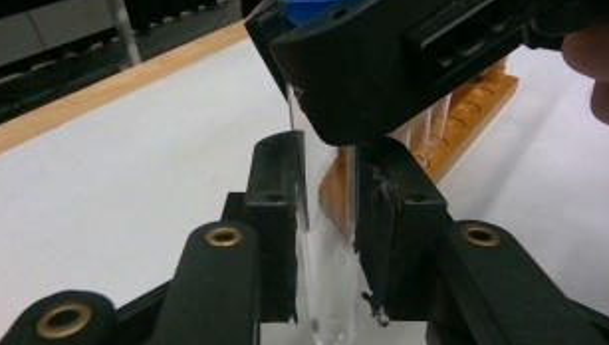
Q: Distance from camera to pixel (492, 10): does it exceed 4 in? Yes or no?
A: No.
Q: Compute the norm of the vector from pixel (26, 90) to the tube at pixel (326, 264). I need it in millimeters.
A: It's about 2140 mm.
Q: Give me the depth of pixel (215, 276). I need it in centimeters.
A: It's 6.2 cm away.
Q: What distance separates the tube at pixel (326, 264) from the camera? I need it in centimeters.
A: Around 9.5 cm.
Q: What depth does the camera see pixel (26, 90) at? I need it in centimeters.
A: Close to 181.1 cm.
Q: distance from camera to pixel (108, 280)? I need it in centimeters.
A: It's about 25.5 cm away.
